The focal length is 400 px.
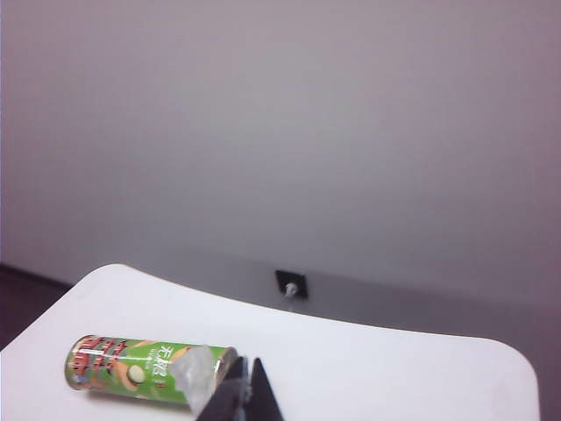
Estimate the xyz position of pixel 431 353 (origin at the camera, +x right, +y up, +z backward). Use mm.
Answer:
(184, -181, -504)

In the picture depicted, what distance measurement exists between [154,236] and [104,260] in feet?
1.204

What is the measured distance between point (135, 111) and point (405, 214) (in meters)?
0.698

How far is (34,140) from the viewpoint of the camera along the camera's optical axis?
126.4cm

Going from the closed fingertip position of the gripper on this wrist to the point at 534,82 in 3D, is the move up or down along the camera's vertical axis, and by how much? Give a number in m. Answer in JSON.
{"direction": "up", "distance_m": 0.231}

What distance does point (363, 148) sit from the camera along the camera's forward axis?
2.595 feet

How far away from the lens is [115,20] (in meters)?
0.875

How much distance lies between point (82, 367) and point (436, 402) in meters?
0.425

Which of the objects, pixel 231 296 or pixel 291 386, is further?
pixel 231 296

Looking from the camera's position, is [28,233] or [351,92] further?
[28,233]

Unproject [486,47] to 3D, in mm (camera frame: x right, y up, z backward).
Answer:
(306, 246, -611)

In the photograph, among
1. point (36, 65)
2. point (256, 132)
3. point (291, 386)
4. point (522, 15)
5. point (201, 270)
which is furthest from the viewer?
point (201, 270)

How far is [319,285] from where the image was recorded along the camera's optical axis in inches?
42.25

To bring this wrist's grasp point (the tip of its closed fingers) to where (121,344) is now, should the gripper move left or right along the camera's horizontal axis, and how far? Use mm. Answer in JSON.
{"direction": "left", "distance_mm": 201}

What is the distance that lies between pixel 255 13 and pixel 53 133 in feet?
2.650

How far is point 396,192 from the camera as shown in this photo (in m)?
0.813

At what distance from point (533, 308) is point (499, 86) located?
0.478 metres

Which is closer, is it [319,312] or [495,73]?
[495,73]

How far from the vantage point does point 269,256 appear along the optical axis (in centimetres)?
109.3

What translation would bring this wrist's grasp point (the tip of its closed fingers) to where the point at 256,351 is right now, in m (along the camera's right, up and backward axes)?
(-0.031, -0.158, -0.454)

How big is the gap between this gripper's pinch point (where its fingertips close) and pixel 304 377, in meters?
0.445

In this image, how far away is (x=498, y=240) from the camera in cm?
77.7

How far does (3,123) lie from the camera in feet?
4.225

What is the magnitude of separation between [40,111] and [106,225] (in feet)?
1.334

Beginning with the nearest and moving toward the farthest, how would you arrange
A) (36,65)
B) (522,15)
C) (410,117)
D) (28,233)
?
1. (522,15)
2. (410,117)
3. (36,65)
4. (28,233)

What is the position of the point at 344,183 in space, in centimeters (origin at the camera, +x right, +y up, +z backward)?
(12.8, 5.5, -85.4)

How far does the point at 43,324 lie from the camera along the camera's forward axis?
0.664 m
